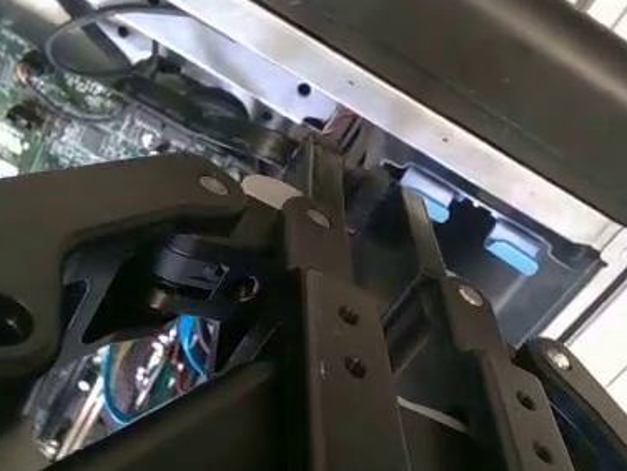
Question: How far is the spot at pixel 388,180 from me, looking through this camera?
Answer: 161 mm.

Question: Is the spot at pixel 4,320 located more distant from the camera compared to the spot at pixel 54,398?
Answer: No.

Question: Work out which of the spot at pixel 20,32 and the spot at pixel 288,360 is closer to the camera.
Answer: The spot at pixel 288,360.

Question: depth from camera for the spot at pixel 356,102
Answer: 166 mm.

